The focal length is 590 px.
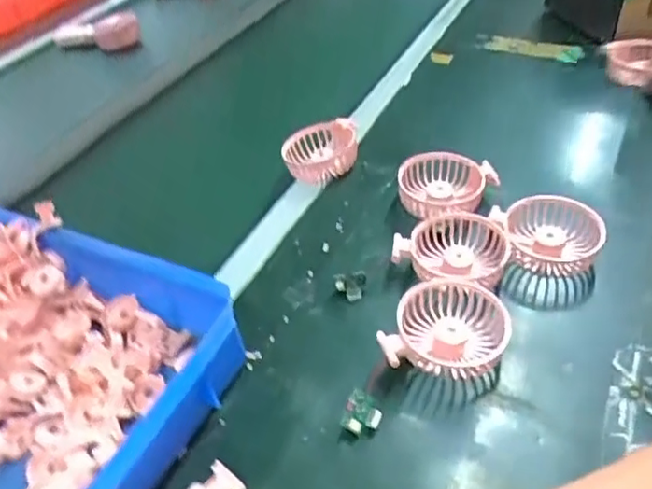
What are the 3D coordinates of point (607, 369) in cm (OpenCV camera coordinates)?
(22.4, 9.9, 47.1)

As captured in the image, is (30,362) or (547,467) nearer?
(547,467)

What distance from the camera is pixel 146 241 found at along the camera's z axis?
187.6 centimetres

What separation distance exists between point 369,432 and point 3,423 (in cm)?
29.0

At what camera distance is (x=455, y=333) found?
49.1cm

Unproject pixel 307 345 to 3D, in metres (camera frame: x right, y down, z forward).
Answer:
(-0.016, 0.089, 0.520)

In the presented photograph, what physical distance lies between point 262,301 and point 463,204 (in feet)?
0.725

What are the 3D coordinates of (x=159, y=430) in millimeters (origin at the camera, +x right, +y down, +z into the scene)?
(-125, 140, 446)

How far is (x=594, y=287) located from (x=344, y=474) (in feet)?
0.916

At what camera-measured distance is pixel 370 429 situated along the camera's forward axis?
44.9 cm

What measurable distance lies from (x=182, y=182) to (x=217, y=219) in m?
0.170

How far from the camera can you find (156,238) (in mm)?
1865

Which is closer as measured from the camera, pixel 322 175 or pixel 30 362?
pixel 30 362

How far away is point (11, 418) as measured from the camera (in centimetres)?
47.5

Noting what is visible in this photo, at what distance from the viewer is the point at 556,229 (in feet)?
1.918

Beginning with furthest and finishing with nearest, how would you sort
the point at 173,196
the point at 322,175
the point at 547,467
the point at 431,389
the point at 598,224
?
the point at 173,196, the point at 322,175, the point at 598,224, the point at 431,389, the point at 547,467

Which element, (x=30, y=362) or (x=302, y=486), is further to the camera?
(x=30, y=362)

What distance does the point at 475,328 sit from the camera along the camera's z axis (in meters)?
0.504

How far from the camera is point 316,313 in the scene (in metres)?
0.549

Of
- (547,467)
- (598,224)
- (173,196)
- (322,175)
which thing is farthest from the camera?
(173,196)

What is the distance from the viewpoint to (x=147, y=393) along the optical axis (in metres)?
0.475

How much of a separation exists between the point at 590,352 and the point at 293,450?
253 millimetres

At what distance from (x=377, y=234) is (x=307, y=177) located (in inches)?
4.78
